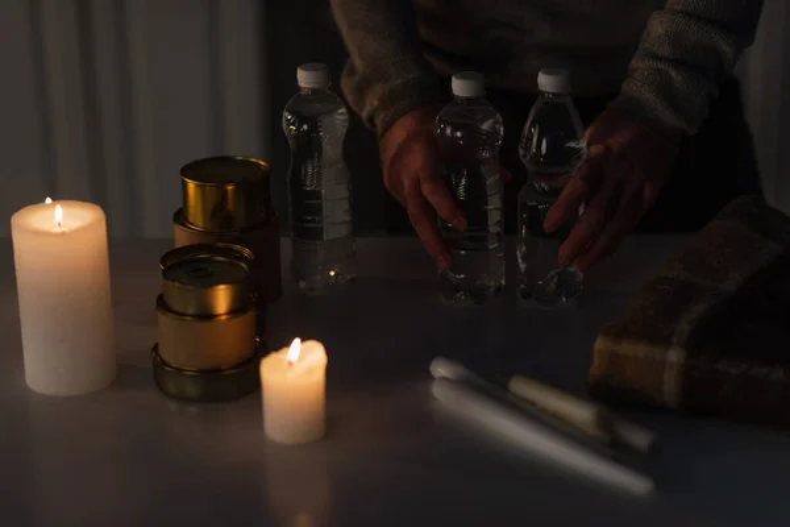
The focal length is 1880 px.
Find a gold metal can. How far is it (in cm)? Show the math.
Location: (207, 380)
Edge pixels: (154, 380), (260, 380)
Size in pixels = 260 - 154 = 106 px
Actual size: about 8.2 cm
Distance = focal length * actual size / size in pixels = 1880 * 8.2 / 106 = 145.4 cm
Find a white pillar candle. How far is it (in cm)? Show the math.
Location: (63, 297)
Edge pixels: (55, 203), (73, 394)
Size in pixels = sqrt((73 - 55)^2 + (394 - 203)^2) = 192 px
Actual size: about 15.1 cm
Distance = focal length * actual size / size in pixels = 1880 * 15.1 / 192 = 147.9 cm
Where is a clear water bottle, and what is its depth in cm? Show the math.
Location: (545, 186)
Edge pixels: (540, 305), (553, 70)
Size in pixels = sqrt((553 - 540)^2 + (305 - 70)^2) = 235 px
Actual size: about 21.3 cm
Distance = focal length * actual size / size in pixels = 1880 * 21.3 / 235 = 170.4 cm
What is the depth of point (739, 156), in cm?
209.8
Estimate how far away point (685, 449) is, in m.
1.40
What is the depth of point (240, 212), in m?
1.57
